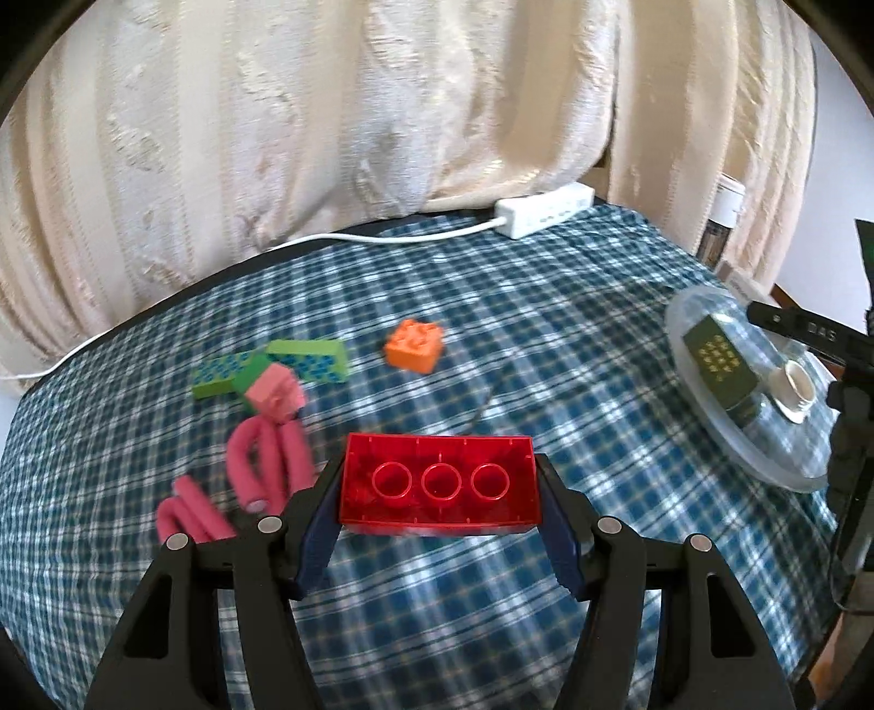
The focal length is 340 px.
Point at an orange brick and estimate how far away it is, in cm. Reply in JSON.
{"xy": [413, 344], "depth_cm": 23.8}
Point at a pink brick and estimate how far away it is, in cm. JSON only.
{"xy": [273, 388], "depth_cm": 20.4}
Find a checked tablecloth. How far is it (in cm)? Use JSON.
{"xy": [545, 338], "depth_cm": 26.6}
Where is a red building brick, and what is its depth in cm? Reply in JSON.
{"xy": [438, 483], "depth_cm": 10.3}
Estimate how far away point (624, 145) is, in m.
0.43
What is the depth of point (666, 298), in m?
0.30
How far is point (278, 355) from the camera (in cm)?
23.3
